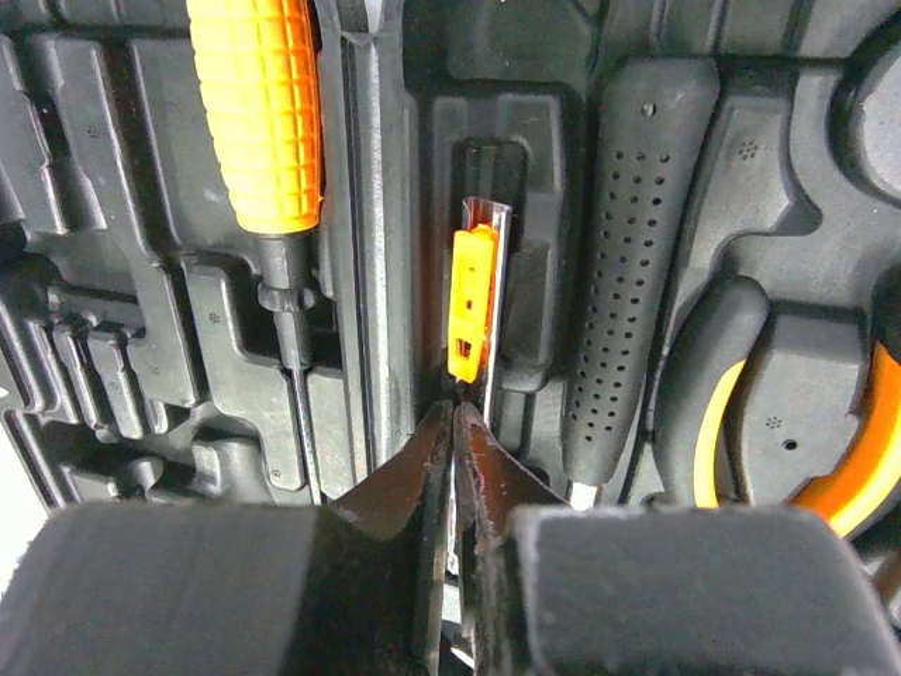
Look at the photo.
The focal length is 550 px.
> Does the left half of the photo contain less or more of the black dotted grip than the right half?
less
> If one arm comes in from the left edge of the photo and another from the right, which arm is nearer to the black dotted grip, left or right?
right
